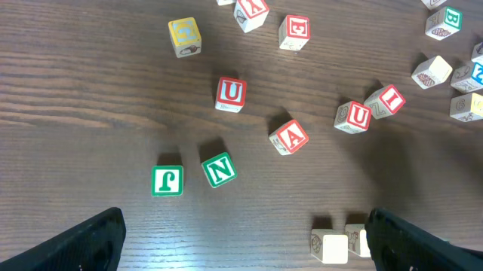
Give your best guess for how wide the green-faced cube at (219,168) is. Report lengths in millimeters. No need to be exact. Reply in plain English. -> Probably around 29 millimetres.
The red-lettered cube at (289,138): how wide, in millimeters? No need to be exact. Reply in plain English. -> Approximately 37 millimetres.
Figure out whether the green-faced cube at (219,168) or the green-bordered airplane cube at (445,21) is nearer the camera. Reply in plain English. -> The green-faced cube, it seems.
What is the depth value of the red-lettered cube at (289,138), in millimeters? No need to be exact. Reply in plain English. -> Roughly 278 millimetres.
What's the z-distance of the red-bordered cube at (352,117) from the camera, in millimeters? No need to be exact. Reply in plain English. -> It's 298 millimetres away.
